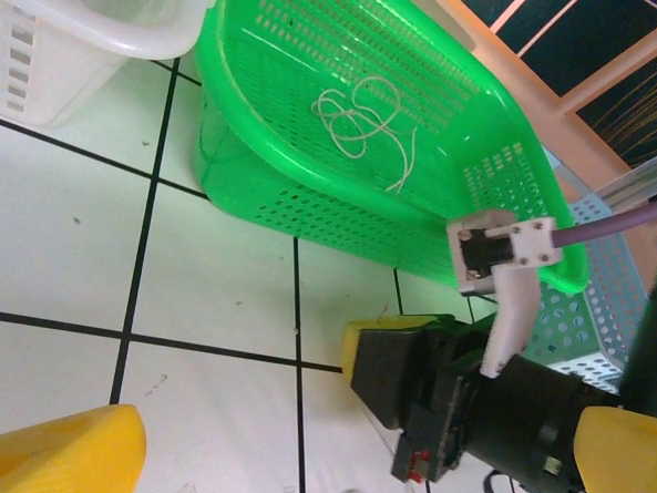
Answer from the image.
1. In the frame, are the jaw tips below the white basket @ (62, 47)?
yes
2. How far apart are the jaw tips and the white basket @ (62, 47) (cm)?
17
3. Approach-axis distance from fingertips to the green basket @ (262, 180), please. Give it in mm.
165
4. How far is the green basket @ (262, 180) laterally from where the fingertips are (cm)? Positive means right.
-5
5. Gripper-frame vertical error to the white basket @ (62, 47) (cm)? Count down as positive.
-7
